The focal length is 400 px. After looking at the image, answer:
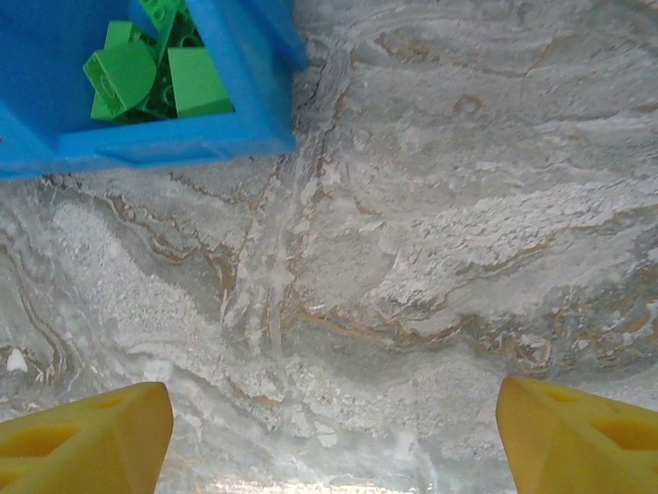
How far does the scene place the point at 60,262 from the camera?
0.305 metres

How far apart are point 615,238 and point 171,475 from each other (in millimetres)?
304

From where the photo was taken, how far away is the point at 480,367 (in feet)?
0.707

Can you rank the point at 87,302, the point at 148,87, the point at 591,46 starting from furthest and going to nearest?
the point at 87,302 → the point at 148,87 → the point at 591,46

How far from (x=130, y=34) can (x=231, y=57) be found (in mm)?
134

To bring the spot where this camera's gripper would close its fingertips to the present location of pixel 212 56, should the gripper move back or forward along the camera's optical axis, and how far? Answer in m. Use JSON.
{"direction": "forward", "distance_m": 0.070}

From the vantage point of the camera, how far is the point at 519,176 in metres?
0.214

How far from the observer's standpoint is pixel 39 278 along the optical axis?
1.018 ft

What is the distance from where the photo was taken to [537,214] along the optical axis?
0.692 ft

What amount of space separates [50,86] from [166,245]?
0.114 m

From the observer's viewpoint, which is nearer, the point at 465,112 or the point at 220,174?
the point at 465,112

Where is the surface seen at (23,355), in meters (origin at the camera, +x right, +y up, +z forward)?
(-0.241, -0.085, 0.311)

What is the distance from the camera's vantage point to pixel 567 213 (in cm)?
20.7

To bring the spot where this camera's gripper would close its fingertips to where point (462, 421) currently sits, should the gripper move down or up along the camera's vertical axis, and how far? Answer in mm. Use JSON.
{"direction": "down", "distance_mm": 59}

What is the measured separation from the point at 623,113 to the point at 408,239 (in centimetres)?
12.5

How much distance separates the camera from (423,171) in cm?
22.9

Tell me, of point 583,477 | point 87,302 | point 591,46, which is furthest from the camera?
point 87,302

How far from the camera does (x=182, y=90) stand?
0.731ft

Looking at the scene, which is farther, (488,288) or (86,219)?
(86,219)

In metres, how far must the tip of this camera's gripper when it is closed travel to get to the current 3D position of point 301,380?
0.159

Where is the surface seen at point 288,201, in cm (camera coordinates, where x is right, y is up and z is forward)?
(-2.6, 2.9, 25.3)

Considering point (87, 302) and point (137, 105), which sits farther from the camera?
point (87, 302)

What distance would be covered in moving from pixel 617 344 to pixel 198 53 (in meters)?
0.265

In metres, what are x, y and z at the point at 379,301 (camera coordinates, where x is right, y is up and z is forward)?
(0.029, -0.031, 0.233)

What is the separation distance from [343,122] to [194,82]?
8.8 cm

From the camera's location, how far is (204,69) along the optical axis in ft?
0.727

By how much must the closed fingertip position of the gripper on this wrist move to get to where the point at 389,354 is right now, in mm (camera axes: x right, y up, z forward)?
(33, -26, 137)
